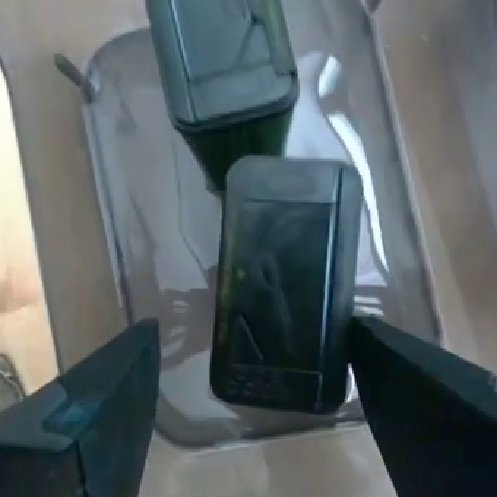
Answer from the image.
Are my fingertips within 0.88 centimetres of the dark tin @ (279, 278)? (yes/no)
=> No.
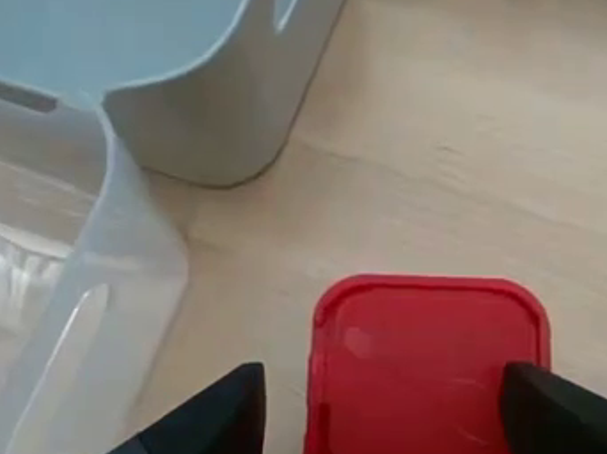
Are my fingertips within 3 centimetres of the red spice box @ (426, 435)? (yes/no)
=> Yes.
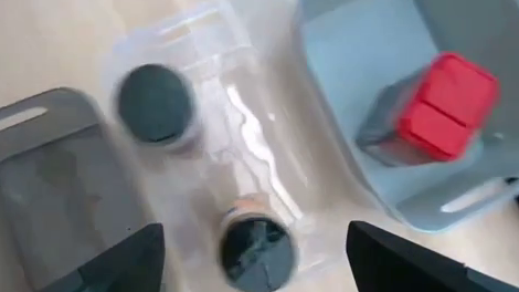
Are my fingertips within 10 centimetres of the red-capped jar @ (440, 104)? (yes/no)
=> No.
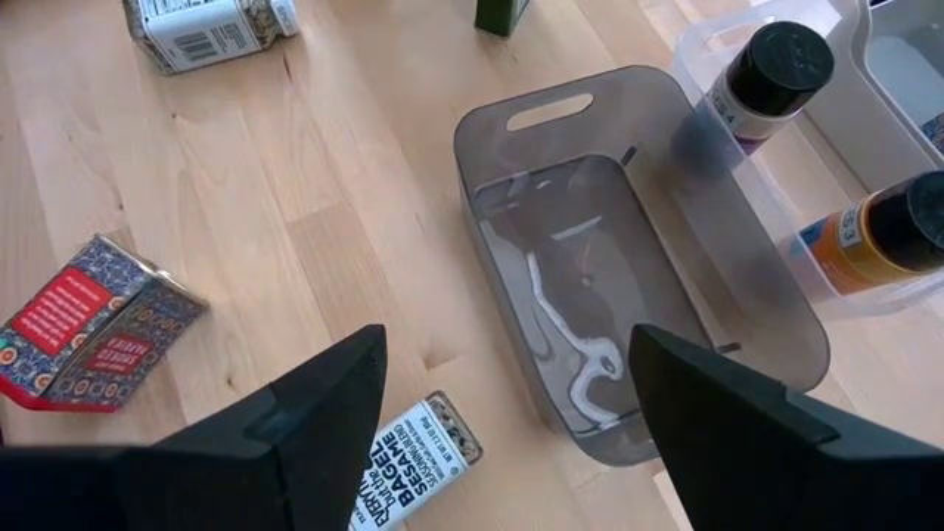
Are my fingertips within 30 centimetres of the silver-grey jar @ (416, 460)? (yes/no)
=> Yes.
